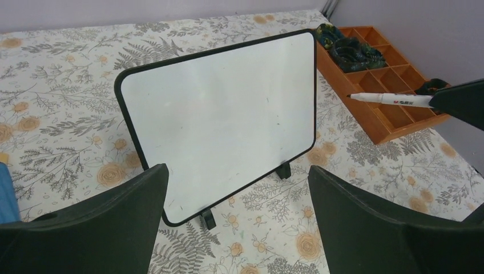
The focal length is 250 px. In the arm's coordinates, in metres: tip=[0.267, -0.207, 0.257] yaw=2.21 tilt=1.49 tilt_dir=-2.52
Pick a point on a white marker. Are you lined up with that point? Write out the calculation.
White marker: at (410, 100)
Where the gripper would land, going straight down: (202, 251)
Gap right in the image ~ 0.154 m
Gap up in the image ~ 0.083 m
Image right, in the arm's axes = (cos(yaw), sin(yaw)) = (cos(2.21), sin(2.21)) = (-0.597, 0.803)
Image up, in the arm's axes = (-sin(yaw), cos(yaw)) = (-0.803, -0.597)
Move = gap right * image right + gap up * image up = 0.154 * (-0.597, 0.803) + 0.083 * (-0.803, -0.597) = (-0.159, 0.074) m
Goal = tip + move = (0.267, -0.207) + (-0.159, 0.074) = (0.108, -0.133) m
Distance to move = sqrt((-0.159)**2 + 0.074**2) = 0.175 m
Lined up (within 0.02 m)? 0.175 >= 0.02, so no
